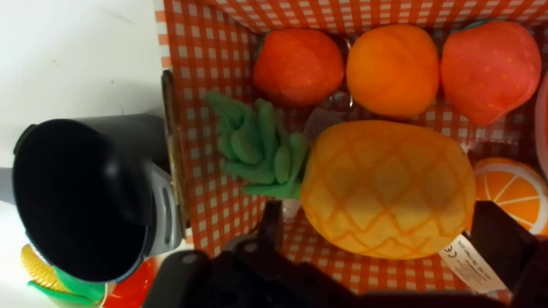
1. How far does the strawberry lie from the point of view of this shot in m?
0.183 m from the camera.
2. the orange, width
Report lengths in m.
Approximately 0.053 m.
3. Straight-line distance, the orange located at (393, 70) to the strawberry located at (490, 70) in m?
Close to 0.049 m.
